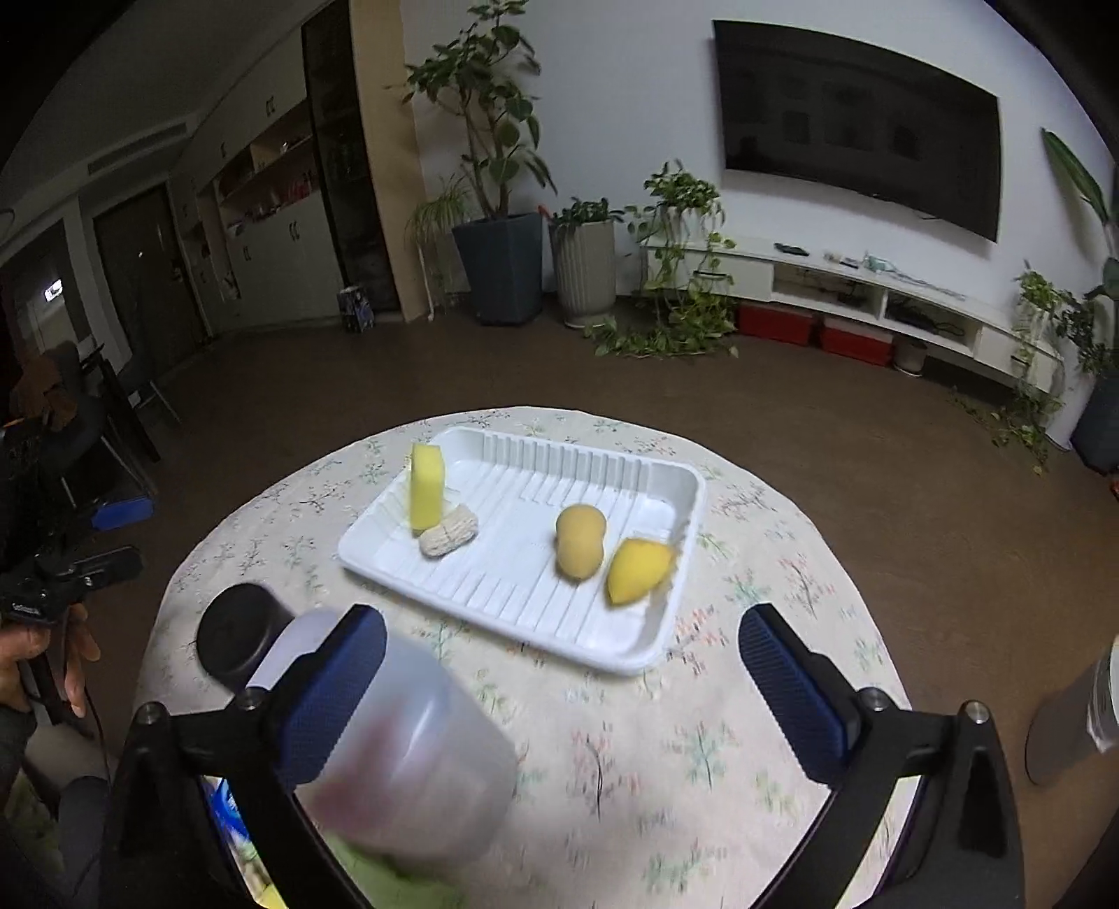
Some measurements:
- Reading the photo as a north-up map, which of the black cylinder at (x=235, y=635) or the yellow sponge would you reach first when walking in from its southern edge?
- The black cylinder
- Reading the photo row by row from the top, which of the tan potato-shaped toy at (x=579, y=539) or the frosted plastic jar would you reach first?
- The tan potato-shaped toy
- If the picture were gradually cropped from its left side, which of the black cylinder at (x=235, y=635) or the tan potato-shaped toy at (x=579, y=539) would survive longer?
- The tan potato-shaped toy
